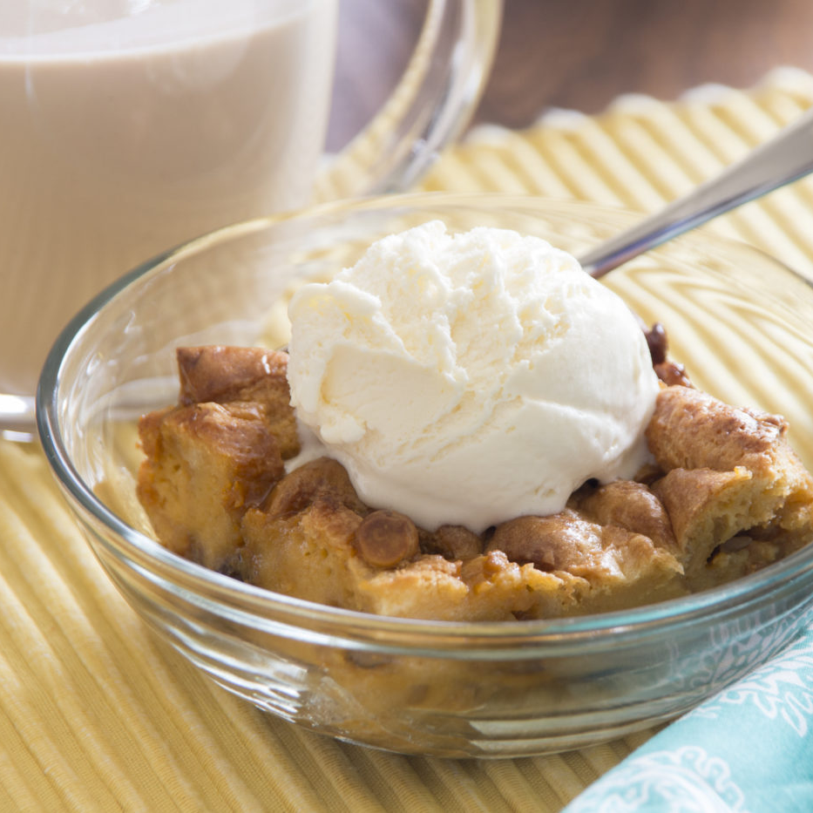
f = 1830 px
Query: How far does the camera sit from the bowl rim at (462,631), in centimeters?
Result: About 25.5 cm.
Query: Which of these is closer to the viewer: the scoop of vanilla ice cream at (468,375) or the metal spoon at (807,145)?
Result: The scoop of vanilla ice cream.
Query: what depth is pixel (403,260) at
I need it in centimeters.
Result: About 30.6 cm.
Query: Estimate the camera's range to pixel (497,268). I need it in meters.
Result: About 0.305 m.
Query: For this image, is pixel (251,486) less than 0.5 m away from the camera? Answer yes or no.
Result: Yes.
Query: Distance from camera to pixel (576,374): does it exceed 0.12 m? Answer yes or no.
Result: Yes.
